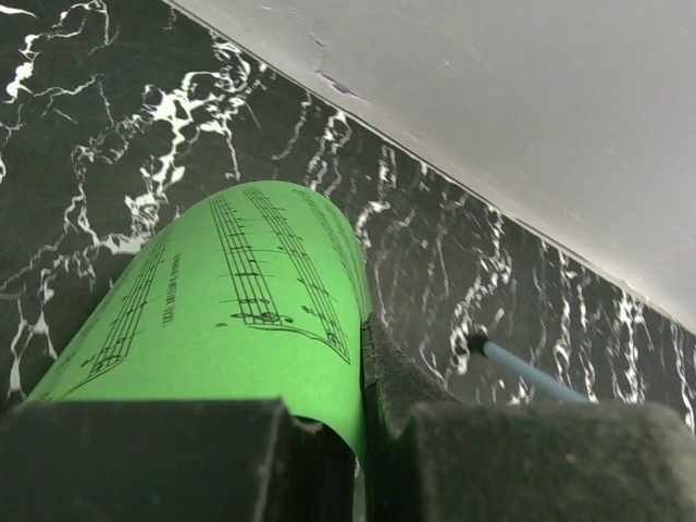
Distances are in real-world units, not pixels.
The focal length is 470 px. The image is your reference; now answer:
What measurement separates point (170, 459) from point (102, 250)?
32.7cm

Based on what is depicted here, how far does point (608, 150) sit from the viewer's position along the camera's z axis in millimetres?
461

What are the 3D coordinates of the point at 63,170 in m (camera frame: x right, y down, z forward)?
(-0.191, -0.061, 0.322)

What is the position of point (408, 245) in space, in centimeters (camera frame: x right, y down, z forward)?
(6.0, -1.5, 45.9)

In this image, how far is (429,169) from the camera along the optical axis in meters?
0.50

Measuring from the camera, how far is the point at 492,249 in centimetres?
52.1

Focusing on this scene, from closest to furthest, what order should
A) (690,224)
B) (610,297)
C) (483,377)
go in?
(483,377)
(690,224)
(610,297)

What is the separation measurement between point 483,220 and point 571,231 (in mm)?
141

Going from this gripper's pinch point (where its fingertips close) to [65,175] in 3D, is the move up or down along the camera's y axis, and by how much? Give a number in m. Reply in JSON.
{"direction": "up", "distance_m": 0.077}

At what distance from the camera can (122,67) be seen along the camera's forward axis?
0.36m

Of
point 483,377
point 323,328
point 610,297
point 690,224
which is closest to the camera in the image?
point 323,328

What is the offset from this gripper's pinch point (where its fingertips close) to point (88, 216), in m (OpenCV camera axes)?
(-0.178, -0.049, 0.172)

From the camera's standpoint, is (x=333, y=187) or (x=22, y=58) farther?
(x=333, y=187)

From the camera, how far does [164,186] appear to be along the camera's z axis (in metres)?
0.35

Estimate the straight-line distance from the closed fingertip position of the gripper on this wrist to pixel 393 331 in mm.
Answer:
279

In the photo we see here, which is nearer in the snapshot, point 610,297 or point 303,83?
point 303,83

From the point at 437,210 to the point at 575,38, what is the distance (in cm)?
19.7

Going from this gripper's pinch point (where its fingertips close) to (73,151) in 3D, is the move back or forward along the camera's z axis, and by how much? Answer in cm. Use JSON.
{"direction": "forward", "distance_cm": 17.9}

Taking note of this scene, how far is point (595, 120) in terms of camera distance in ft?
1.42

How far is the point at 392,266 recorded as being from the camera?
44.2 cm

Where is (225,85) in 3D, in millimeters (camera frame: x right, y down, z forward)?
(-103, -149, 404)

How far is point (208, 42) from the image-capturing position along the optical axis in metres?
0.41

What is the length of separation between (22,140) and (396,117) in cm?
32.0

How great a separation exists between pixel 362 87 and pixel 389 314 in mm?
222

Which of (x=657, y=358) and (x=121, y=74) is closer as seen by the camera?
(x=121, y=74)

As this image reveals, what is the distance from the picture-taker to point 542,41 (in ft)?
1.25

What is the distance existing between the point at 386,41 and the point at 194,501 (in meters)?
0.44
